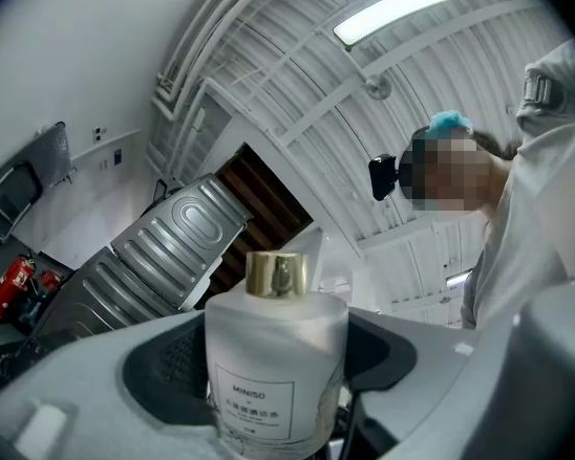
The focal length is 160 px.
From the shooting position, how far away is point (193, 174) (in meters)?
2.310

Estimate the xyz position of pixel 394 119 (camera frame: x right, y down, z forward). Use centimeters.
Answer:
(102.2, -103.4, 118.7)

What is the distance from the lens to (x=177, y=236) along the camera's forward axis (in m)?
0.774

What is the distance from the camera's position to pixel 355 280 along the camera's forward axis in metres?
2.170

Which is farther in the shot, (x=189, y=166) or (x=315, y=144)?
(x=189, y=166)

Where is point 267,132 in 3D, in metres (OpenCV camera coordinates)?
(-0.190, -0.979, 1.433)

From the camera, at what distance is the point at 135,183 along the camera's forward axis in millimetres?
2231

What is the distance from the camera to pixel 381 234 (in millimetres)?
2028

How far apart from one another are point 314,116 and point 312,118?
1.17 inches

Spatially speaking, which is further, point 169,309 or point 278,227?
point 278,227

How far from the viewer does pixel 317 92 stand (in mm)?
1267

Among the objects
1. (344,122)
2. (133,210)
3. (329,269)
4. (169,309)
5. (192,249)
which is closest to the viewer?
(169,309)

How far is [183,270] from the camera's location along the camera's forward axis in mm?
733

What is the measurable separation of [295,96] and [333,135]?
557 millimetres

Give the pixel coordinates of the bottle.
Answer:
(276,371)

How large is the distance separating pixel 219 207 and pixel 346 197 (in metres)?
1.495

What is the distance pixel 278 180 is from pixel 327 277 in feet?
5.718

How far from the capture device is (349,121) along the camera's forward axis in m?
1.363
